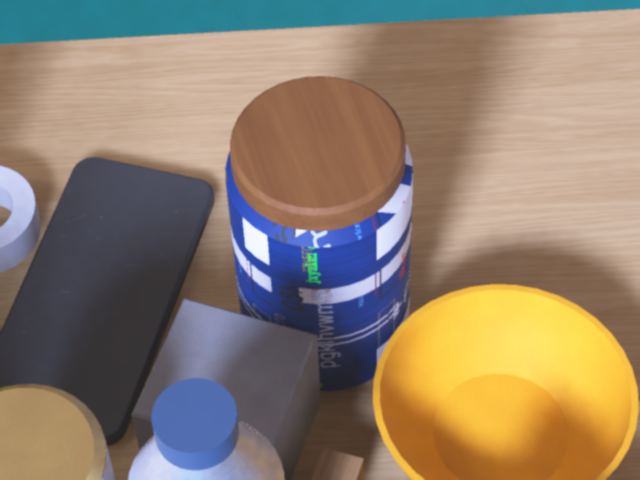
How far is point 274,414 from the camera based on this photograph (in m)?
0.757

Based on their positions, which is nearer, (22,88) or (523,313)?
(523,313)

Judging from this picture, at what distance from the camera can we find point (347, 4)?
2.155 m

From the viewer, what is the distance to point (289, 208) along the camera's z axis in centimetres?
72.0

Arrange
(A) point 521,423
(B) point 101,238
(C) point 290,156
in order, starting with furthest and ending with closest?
(B) point 101,238
(A) point 521,423
(C) point 290,156

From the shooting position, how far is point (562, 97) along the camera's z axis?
0.930 m

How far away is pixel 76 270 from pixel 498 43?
0.843 feet

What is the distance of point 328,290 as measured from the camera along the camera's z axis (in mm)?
758

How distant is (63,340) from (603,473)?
0.848 feet

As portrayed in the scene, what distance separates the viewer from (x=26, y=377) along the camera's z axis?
833mm

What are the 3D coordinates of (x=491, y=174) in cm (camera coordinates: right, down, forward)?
(8.6, -3.3, 90.3)

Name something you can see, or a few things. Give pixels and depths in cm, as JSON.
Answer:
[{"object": "phone", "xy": [105, 286], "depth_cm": 86.1}, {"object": "jar", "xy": [323, 219], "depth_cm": 72.1}]

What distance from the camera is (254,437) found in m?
0.667

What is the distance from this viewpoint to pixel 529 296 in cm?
81.9

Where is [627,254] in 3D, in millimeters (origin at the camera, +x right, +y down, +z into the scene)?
(149, 7, 874)

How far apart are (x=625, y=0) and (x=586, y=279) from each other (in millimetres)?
1338

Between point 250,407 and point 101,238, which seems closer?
point 250,407
